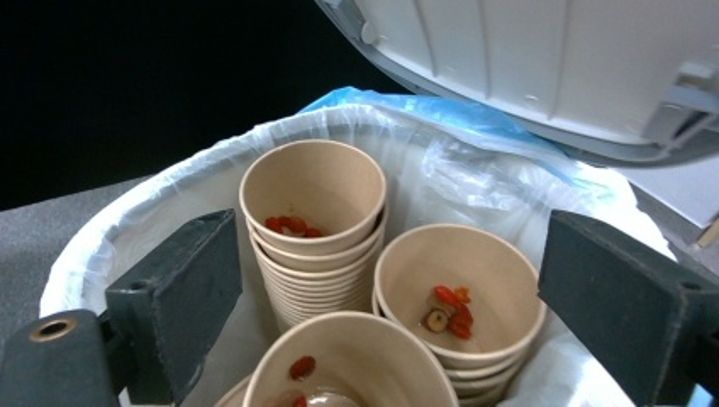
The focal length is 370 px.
**Question:** Guess how far the paper cup at (356, 363) is from the lens.
**Answer:** approximately 16.3 centimeters

**Question:** Please estimate how far the surface at (448, 387) lies from the paper cup at (356, 363).
**Answer:** approximately 4.6 centimeters

**Question:** Say the depth of the surface at (362, 345).
**Answer:** approximately 15.3 centimeters

**Question:** How far is the surface at (448, 387) from me, looking through this camera?
**Answer:** approximately 13.2 centimeters

**Question:** From where this photo was taken, how far away is the surface at (490, 290)?
**Answer:** approximately 19.8 centimeters

**Question:** What's the depth of the surface at (50, 236) in this frame?
**Answer:** approximately 133.3 centimeters

